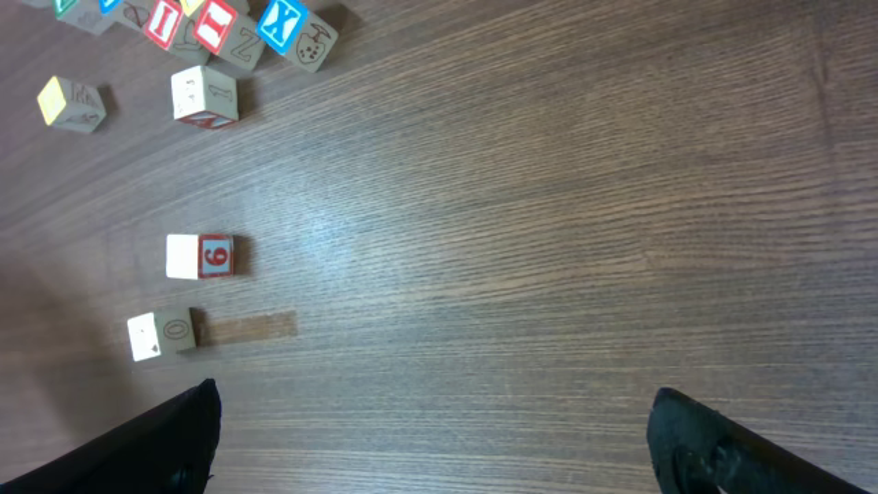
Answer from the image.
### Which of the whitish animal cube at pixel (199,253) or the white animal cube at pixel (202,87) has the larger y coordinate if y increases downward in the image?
the whitish animal cube

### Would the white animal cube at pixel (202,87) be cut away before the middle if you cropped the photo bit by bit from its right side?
no

